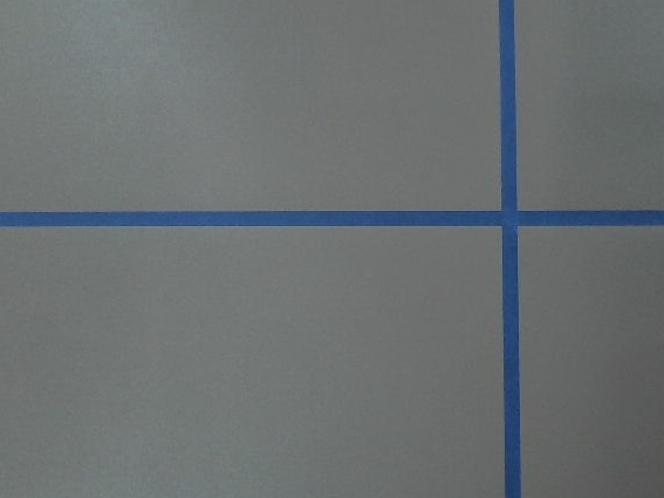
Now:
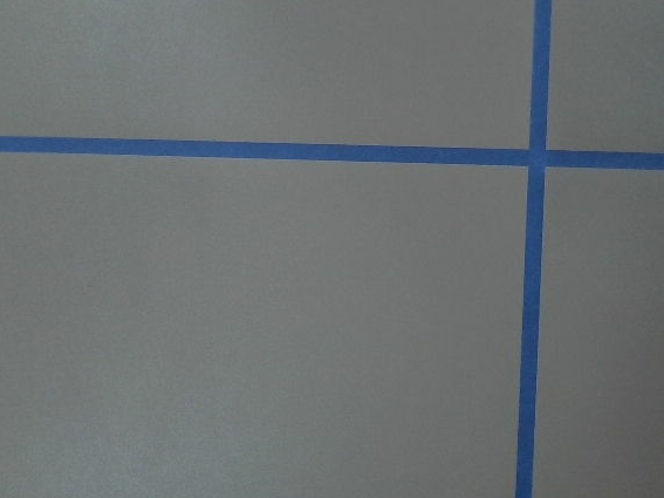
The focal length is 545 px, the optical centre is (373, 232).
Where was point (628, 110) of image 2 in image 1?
[590, 172]
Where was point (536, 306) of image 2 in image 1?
[516, 356]
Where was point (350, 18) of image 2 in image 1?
[334, 96]
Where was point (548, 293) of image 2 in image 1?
[526, 344]
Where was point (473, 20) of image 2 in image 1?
[445, 95]
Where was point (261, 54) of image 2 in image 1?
[253, 131]
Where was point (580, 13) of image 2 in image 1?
[542, 86]
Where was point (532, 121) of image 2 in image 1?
[503, 184]
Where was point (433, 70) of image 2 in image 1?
[411, 142]
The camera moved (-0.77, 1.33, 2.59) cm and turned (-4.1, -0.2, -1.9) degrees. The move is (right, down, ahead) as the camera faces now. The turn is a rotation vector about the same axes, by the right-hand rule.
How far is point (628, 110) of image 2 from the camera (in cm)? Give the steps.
Same point in image 1: (590, 172)
Lens distortion: small
Corrected for the turn = (590, 172) rotated by (4.1, 0.2, 1.9) degrees = (597, 139)
Shift in x = 597 - 628 = -31 px
Pixels from centre = 597 - 373 = 224 px
Depth = (focal length × move right - pixels from centre × move ahead) / shift = (545 × (-0.77) - 224 × 2.59) / (-31) = (-419.65 - 580.16) / (-31) = -999.81 / (-31) = 32.3 cm
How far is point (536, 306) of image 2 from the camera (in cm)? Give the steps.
Same point in image 1: (516, 356)
Lens distortion: small
Corrected for the turn = (516, 356) rotated by (4.1, 0.2, 1.9) degrees = (513, 320)
Shift in x = 513 - 536 = -23 px
Pixels from centre = 513 - 373 = 140 px
Depth = (focal length × move right - pixels from centre × move ahead) / shift = (545 × (-0.77) - 140 × 2.59) / (-23) = (-419.65 - 362.6) / (-23) = -782.25 / (-23) = 34.0 cm
